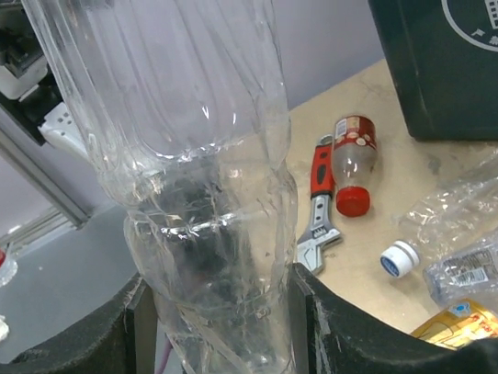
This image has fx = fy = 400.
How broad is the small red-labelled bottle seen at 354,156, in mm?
Around 50 mm.

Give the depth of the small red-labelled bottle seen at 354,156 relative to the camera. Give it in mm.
Around 483 mm.

